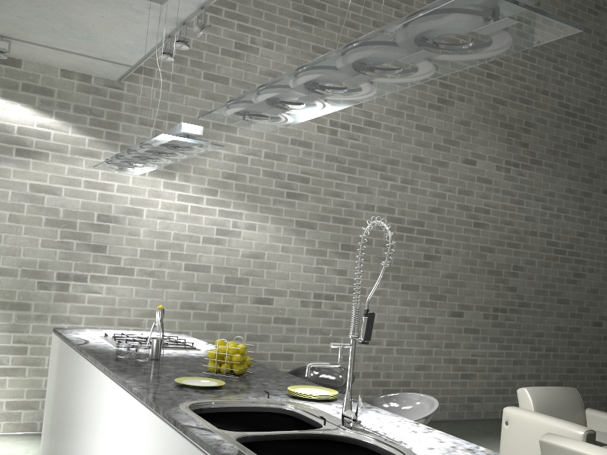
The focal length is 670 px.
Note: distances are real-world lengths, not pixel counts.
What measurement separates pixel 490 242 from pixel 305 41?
10.4 ft

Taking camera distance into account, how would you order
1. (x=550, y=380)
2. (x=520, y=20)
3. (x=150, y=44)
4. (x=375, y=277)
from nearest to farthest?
(x=520, y=20) < (x=150, y=44) < (x=375, y=277) < (x=550, y=380)

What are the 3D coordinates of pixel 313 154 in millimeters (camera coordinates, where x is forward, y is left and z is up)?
(6683, -98, 722)

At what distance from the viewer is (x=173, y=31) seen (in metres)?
4.41

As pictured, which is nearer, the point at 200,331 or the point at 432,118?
the point at 200,331

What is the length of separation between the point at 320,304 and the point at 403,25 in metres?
5.40

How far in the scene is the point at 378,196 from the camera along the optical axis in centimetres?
705

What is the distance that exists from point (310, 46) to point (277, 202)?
159 cm

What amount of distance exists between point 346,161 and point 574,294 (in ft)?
12.3

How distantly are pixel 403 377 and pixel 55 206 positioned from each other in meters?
3.96

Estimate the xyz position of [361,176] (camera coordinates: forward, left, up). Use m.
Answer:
(6.95, -0.60, 0.53)

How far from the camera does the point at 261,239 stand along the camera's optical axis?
639 centimetres

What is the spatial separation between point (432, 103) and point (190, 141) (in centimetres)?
491

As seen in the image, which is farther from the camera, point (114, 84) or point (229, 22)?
point (229, 22)

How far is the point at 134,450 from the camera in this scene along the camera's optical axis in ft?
8.40

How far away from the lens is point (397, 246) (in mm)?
7160

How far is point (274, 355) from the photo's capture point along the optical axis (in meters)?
6.43

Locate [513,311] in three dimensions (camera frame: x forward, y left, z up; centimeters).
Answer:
(796, -252, -101)

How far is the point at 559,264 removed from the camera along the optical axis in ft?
27.4

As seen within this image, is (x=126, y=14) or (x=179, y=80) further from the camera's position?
(x=179, y=80)

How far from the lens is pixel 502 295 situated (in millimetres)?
7886

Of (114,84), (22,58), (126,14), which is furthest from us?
(114,84)

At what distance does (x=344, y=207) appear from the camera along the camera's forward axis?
22.5ft
